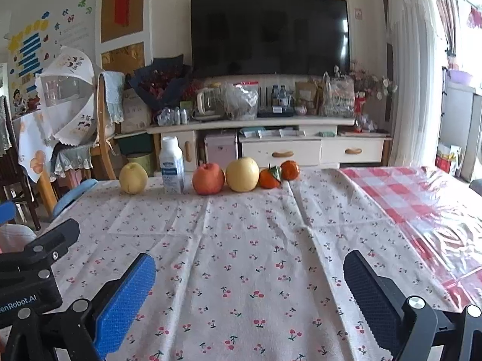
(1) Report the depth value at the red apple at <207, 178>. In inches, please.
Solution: roughly 20.3 in
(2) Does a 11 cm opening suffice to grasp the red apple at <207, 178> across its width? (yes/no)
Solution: yes
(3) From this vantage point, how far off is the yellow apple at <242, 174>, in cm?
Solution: roughly 52.3 cm
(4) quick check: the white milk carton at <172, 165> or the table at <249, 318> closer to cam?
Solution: the table
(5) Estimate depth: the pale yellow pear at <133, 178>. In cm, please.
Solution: roughly 53.4 cm
